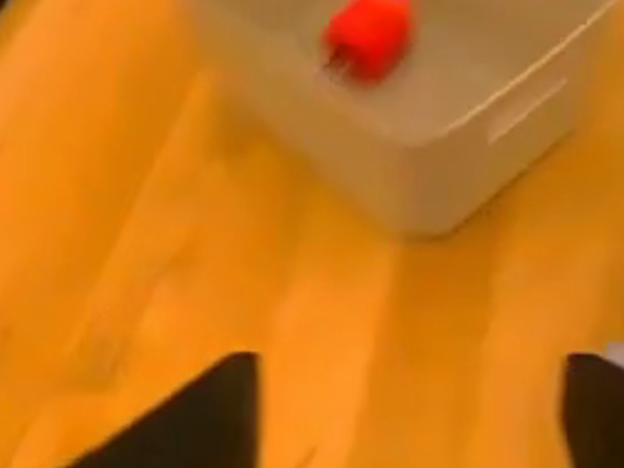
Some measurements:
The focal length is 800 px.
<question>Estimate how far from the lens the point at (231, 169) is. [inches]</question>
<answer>17.2 in</answer>
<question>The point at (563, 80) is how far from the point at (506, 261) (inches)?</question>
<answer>3.4 in</answer>
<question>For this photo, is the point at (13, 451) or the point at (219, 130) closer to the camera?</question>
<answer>the point at (13, 451)</answer>
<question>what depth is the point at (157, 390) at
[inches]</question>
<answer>14.3 in</answer>
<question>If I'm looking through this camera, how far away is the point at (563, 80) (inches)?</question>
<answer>14.3 in</answer>
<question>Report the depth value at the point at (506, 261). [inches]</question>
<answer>14.8 in</answer>
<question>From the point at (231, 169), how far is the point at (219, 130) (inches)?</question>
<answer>1.3 in</answer>
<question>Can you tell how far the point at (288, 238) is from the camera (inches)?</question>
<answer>15.9 in</answer>
